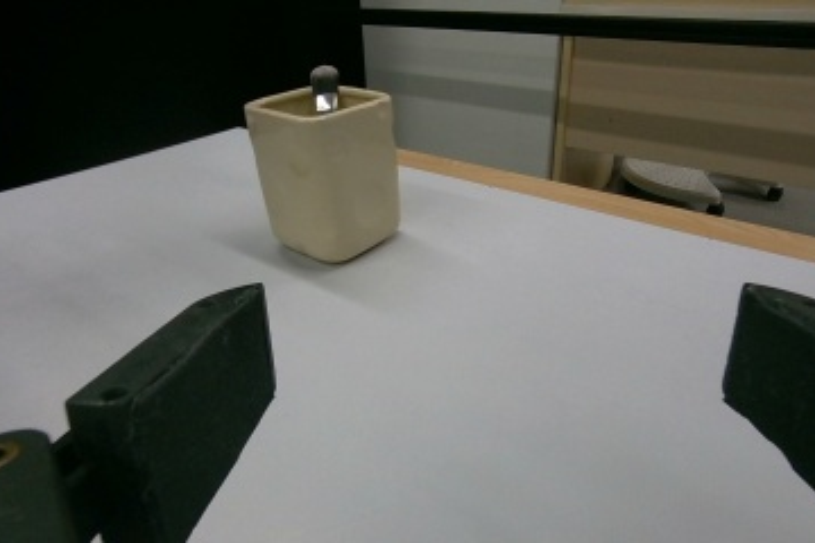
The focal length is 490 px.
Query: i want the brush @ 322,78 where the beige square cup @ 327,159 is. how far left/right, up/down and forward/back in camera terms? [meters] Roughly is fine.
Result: right by 0.01 m / down by 0.07 m / back by 0.04 m
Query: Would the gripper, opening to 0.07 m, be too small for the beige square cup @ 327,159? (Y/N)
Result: Y
